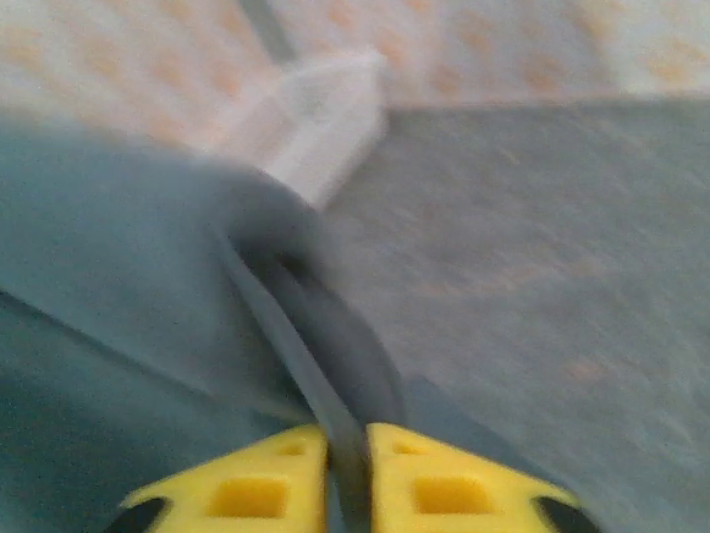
Judge whether the surface at 612,452 lies more than 200 mm away from the camera. True or false?
True.
The surface at 161,297 nearer to the lens than the surface at 477,163? True or false?
True.
how far is it the surface at 407,88 to the surface at 568,422
Roughly is fine.
556 mm.
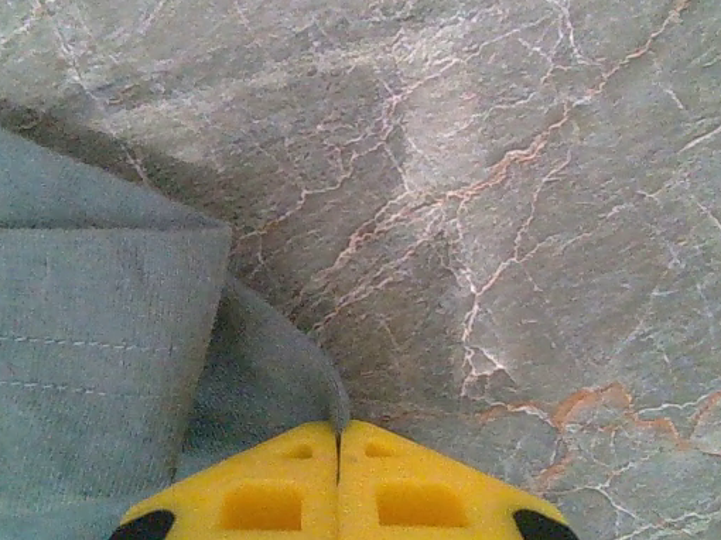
Judge whether the surface at 20,133 lies more than 200 mm away from the camera. True or false?
False.
The surface at 662,174 nearer to the lens than the surface at 242,492? True or false?
False.
how far is it the surface at 327,55 to the surface at 136,491
Roughly is fine.
85 mm.
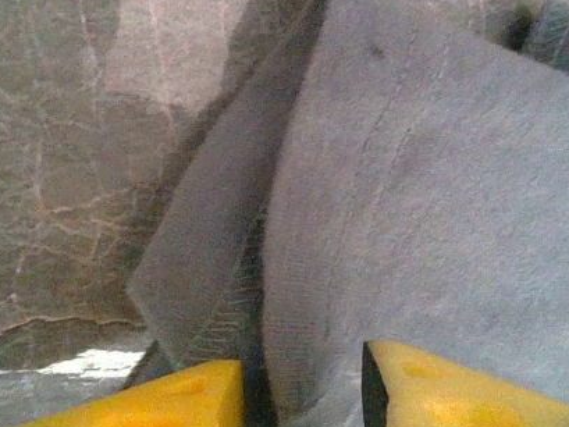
Judge whether the surface at 92,189 lies more than 60 mm away from the camera. True or false?
True.
how far is it the surface at 139,367 to the surface at 103,360
Roughly is fine.
7 mm.
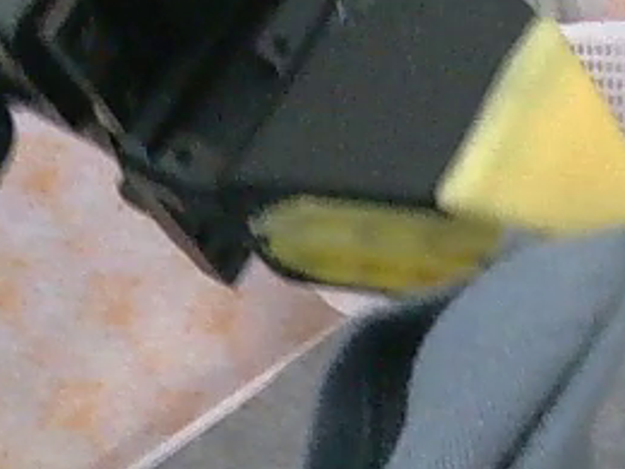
Judge whether the surface at 493,97 lies more than 80 mm away from the camera. True or false?
True.
how far is it the surface at 58,8 to the surface at 174,111
Roughly is fine.
27 mm.
